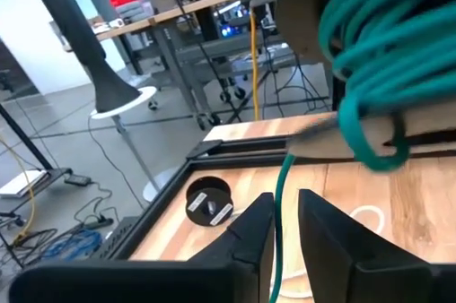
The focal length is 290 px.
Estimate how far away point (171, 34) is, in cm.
223.4
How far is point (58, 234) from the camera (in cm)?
186.9
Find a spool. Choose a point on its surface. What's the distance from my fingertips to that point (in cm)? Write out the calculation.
Where the fingertips would meet: pixel (289, 204), depth ≈ 11.0 cm
Spool: pixel (209, 208), depth ≈ 41.5 cm
Ahead = object depth - fingertip depth = 41.5 - 11.0 = 30.5 cm
Right of the fingertips ≈ -8.6 cm
Down from the fingertips ≈ 5.9 cm
Straight-line distance = √(ahead² + right² + down²) = √(30.5² + (-8.6)² + 5.9²) = 32.2 cm
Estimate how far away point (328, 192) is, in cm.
42.3
